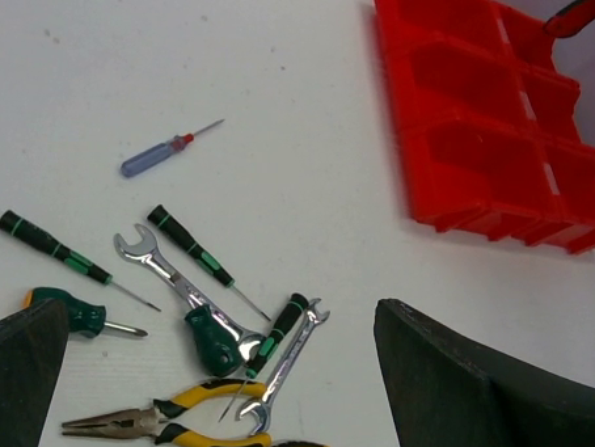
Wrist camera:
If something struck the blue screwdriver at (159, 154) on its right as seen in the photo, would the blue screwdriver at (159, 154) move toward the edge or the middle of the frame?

The edge

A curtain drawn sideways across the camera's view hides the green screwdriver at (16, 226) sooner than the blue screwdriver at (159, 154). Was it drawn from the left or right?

Left

